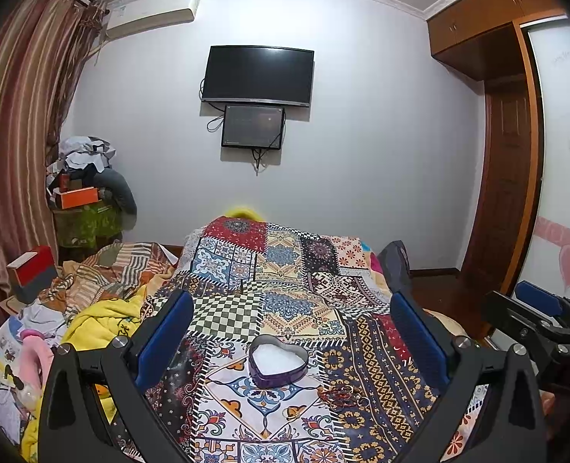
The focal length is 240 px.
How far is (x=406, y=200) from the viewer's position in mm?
1681

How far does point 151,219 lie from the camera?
5.219 feet

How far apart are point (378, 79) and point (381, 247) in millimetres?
1326

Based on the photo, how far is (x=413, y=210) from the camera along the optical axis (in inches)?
67.44

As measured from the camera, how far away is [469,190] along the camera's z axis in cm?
169.0

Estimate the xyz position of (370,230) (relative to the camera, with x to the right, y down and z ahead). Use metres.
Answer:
(0.665, -0.007, 1.743)

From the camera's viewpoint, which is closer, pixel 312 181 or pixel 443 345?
pixel 443 345

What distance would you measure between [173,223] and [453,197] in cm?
235.7

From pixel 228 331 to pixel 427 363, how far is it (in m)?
0.410

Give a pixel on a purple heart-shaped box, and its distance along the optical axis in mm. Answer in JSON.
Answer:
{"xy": [278, 365], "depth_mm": 337}

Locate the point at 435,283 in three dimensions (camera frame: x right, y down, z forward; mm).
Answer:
(1368, 491, 1800)

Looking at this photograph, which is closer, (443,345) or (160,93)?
(443,345)

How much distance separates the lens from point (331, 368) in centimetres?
36.4

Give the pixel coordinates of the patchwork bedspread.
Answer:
(291, 284)

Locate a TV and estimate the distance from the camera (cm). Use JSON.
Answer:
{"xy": [257, 76], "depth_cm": 128.6}

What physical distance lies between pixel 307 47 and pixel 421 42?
1062 millimetres

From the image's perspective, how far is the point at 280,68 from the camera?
1279 millimetres

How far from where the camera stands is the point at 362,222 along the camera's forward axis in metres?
1.718

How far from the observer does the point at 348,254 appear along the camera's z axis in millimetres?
929

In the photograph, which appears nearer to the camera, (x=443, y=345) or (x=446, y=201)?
(x=443, y=345)
